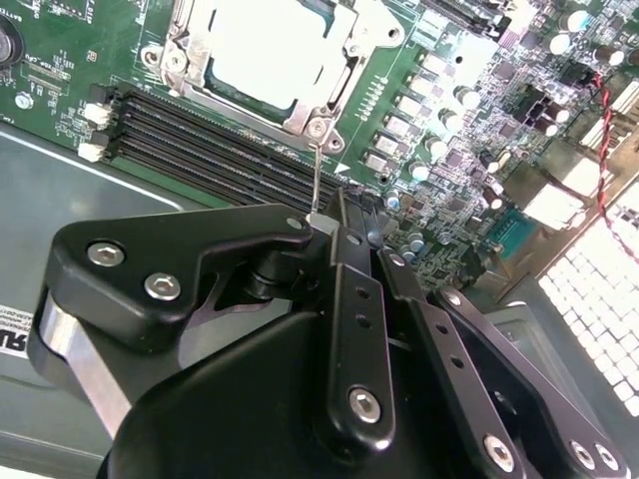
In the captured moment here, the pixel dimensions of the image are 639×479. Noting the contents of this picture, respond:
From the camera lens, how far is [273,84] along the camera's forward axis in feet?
0.58

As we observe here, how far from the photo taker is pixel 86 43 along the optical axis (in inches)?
6.99

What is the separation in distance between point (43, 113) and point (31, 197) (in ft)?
0.16

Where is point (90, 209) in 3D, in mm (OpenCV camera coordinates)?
(-121, -15, 209)

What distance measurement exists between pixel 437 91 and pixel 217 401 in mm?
170

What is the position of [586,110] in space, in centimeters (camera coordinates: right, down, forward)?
(12.8, -6.1, 18.6)

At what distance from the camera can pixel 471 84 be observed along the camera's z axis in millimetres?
183

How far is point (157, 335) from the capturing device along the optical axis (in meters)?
0.07

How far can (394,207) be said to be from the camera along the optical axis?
0.688 ft

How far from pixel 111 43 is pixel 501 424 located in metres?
0.21

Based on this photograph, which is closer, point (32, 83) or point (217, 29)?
point (217, 29)

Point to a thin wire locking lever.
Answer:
[317,173]

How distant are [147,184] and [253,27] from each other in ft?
0.33

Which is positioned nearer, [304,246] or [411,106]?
[304,246]

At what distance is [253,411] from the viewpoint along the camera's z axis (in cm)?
6.2

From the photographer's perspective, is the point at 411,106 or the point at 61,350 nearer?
the point at 61,350

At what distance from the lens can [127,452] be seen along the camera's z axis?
0.05 meters

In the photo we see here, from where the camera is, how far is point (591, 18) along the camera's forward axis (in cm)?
16.7

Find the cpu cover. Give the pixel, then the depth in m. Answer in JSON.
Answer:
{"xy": [321, 98], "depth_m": 0.182}
